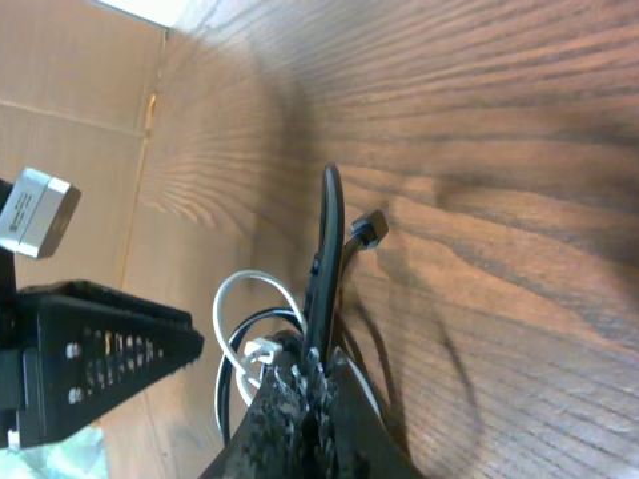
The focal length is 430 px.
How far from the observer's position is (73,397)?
0.19 meters

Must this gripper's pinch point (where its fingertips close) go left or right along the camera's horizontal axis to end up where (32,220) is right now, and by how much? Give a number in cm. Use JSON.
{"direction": "left", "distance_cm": 13.7}

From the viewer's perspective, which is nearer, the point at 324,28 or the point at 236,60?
the point at 324,28

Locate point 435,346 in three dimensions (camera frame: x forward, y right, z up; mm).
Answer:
(167, 44, -41)

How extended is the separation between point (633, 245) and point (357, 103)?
15.5 cm

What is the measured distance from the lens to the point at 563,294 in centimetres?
13.0

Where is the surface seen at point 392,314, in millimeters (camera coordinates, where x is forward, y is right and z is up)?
(191, 31, -33)

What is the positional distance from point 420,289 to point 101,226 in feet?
2.60

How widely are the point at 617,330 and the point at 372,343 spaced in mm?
101

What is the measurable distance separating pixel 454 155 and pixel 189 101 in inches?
19.84

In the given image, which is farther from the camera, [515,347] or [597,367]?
[515,347]

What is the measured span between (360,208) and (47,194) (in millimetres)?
157

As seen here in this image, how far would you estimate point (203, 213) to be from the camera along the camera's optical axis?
45.3 centimetres

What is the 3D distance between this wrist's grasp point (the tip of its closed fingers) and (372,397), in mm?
107

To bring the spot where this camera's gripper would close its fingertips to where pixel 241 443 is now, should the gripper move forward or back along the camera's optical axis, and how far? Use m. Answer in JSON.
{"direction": "back", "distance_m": 0.035}

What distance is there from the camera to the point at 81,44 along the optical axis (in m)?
0.77

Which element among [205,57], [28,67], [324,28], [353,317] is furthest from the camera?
[28,67]

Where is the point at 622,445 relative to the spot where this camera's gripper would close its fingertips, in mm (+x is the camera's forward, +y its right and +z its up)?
(18, 81, -18)

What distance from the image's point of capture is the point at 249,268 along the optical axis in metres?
0.33

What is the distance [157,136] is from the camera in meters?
0.77

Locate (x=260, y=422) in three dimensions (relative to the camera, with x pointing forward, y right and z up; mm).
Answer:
(65, -9, -28)

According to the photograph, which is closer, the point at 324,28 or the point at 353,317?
the point at 353,317

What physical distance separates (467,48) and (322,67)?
0.12m

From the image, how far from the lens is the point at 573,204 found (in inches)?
5.16

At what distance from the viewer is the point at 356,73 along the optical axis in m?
0.24

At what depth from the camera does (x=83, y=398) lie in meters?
0.19

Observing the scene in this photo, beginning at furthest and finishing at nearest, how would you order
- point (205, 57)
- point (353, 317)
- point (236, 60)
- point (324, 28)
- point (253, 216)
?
point (205, 57) > point (236, 60) > point (253, 216) > point (324, 28) > point (353, 317)
